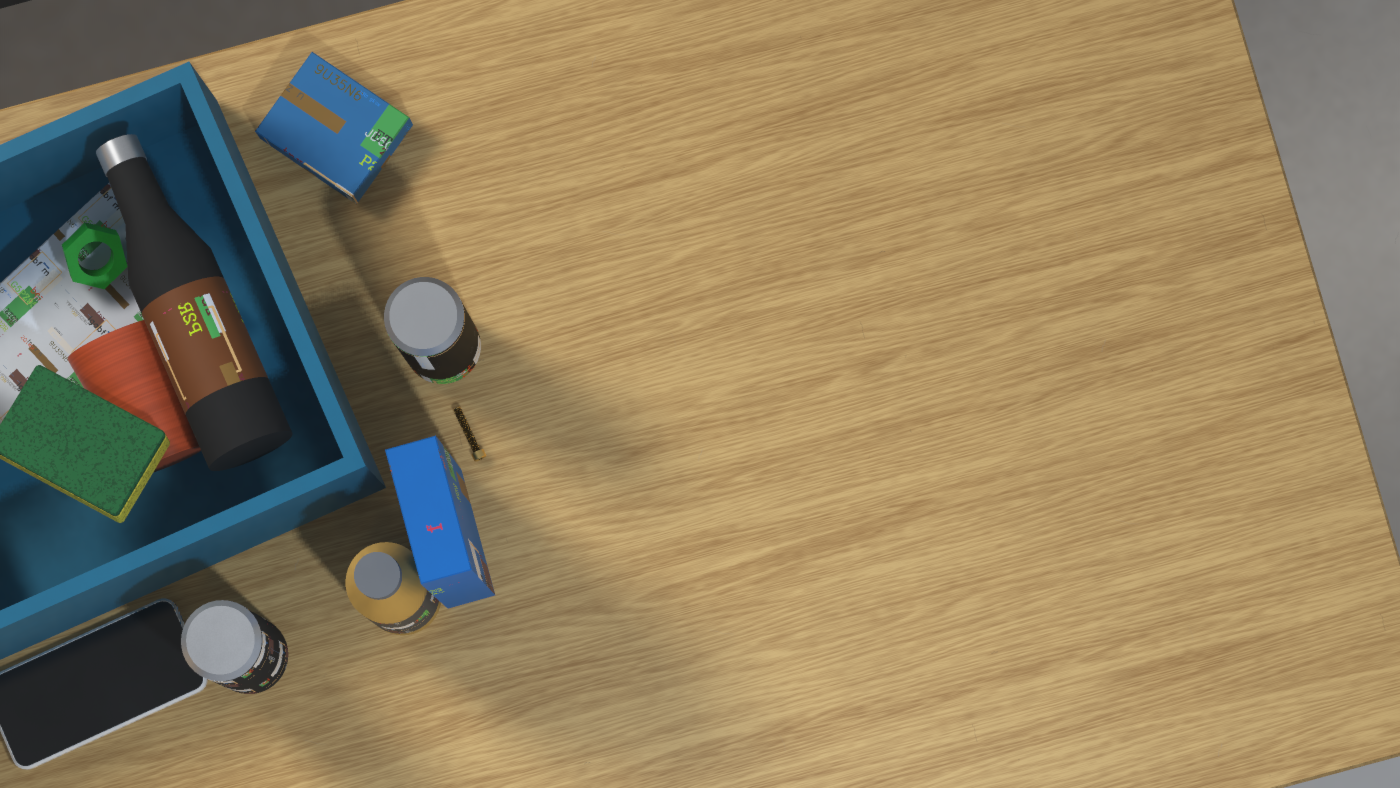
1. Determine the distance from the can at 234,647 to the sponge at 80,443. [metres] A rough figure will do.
0.2 metres
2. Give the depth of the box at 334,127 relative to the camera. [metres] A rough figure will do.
2.7 metres
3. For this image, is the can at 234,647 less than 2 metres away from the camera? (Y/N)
N
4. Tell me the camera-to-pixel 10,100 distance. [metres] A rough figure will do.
3.4 metres
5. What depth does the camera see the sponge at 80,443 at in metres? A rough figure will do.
2.6 metres
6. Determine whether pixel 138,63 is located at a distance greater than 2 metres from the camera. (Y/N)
Y
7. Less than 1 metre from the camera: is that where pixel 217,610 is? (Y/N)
N
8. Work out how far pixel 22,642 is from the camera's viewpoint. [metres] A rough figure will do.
2.6 metres
